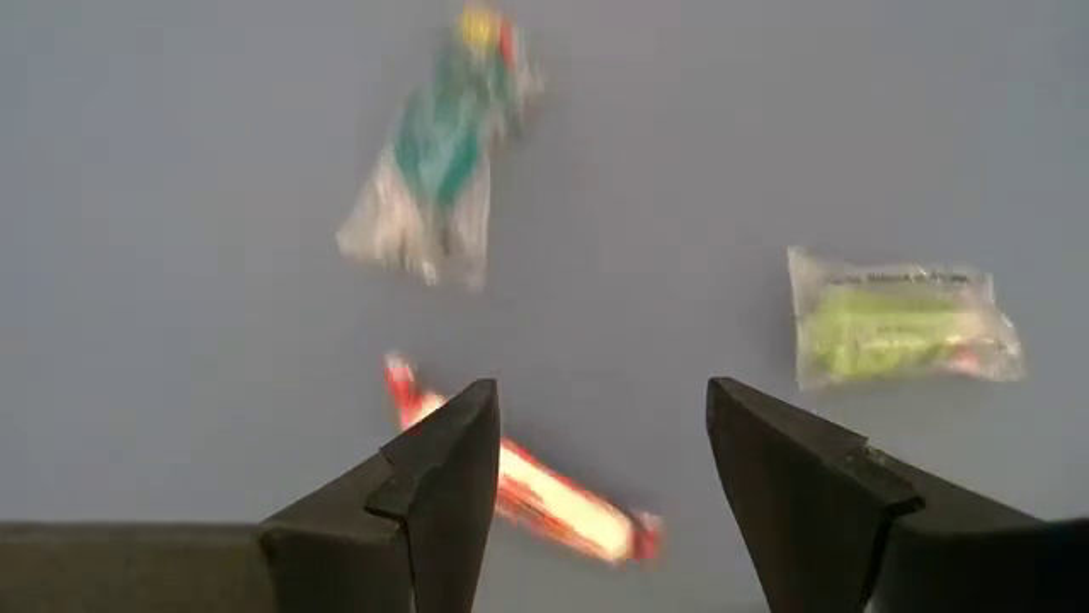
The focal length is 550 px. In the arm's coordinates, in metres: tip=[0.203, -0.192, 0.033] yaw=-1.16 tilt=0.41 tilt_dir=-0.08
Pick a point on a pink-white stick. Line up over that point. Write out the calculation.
Pink-white stick: pixel (521, 494)
Where the gripper would land: (559, 385)
Offset right in the image ≈ -0.011 m
Offset up in the image ≈ -0.027 m
Image right, in the arm's axes = (cos(yaw), sin(yaw)) = (cos(-1.16), sin(-1.16)) = (0.399, -0.917)
Image up, in the arm's axes = (-sin(yaw), cos(yaw)) = (0.917, 0.399)
Move = offset right × image right + offset up × image up = -0.011 × (0.399, -0.917) + (-0.027) × (0.917, 0.399) = (-0.029, -0.001) m
New position = tip + move = (0.203, -0.192) + (-0.029, -0.001) = (0.174, -0.193) m
Distance to move = √((-0.029)² + (-0.001)²) = 0.029 m
Lined up before the move (within 0.02 m)? 0.029 ≥ 0.02, so no
